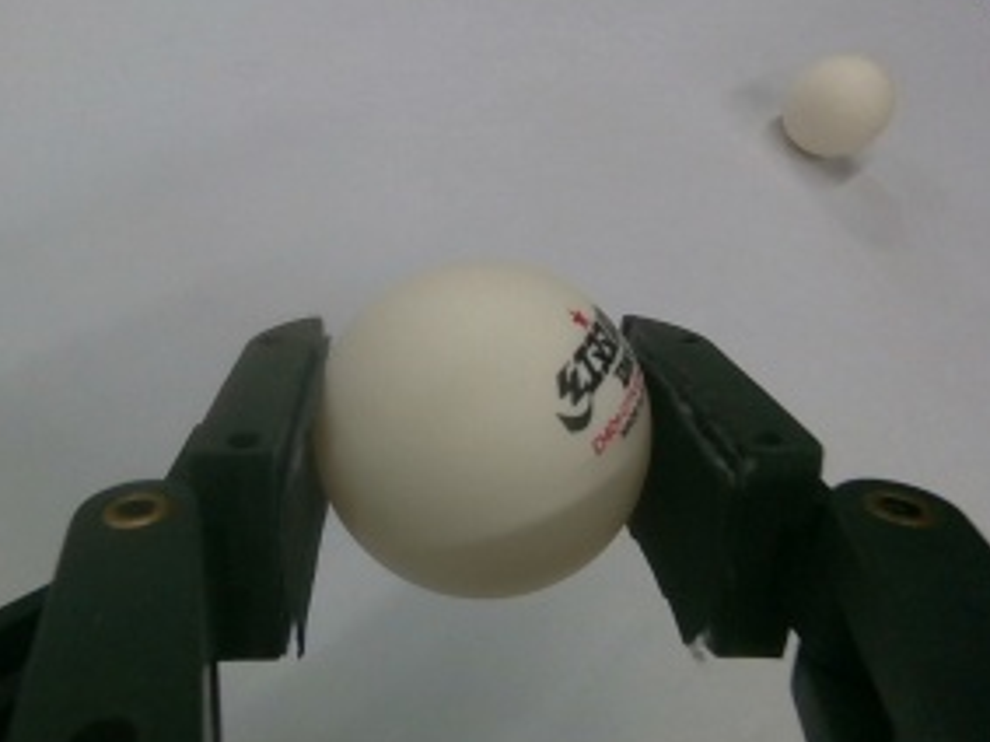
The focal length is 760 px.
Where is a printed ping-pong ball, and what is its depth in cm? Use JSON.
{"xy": [484, 421], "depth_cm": 6.2}
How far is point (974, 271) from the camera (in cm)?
29.9
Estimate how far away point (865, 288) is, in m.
0.278
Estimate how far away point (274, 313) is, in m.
0.214
